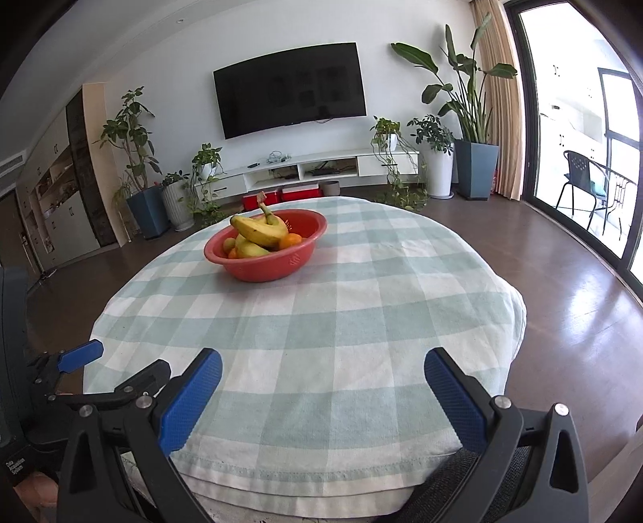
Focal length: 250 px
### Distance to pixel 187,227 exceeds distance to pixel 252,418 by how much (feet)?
6.7

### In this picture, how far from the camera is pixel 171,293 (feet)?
1.2

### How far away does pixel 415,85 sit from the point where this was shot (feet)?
5.3

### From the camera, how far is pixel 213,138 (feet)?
6.5

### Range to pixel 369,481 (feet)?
0.4

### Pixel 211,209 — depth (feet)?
6.8

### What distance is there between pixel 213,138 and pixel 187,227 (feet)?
3.1

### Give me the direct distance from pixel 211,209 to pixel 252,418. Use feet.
7.4

